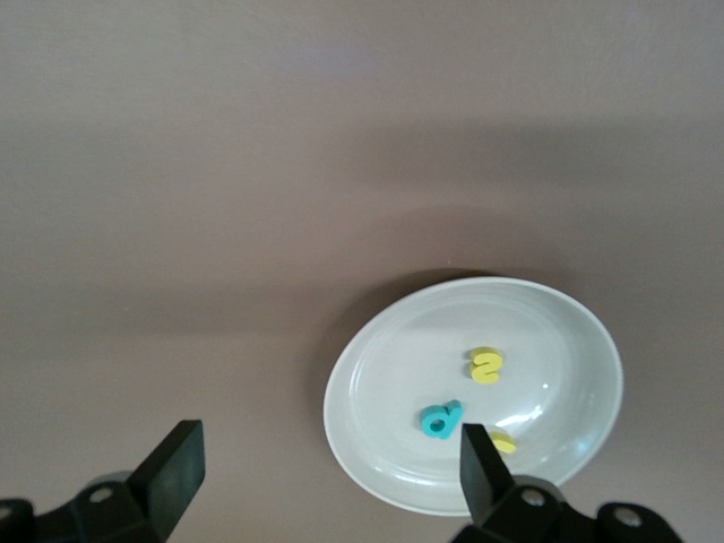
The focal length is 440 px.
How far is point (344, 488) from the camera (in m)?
0.35
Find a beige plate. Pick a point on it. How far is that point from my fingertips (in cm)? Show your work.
Where the fingertips would meet: at (336, 432), depth ≈ 16.4 cm
Beige plate: at (544, 327), depth ≈ 28.3 cm
Ahead = object depth - fingertip depth = 28.3 - 16.4 = 11.9 cm
Right of the fingertips ≈ 12.8 cm
Down from the fingertips ≈ -2.5 cm
Straight-line distance = √(ahead² + right² + down²) = √(11.9² + 12.8² + (-2.5)²) = 17.7 cm
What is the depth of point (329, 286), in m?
0.28
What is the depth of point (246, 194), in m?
0.26
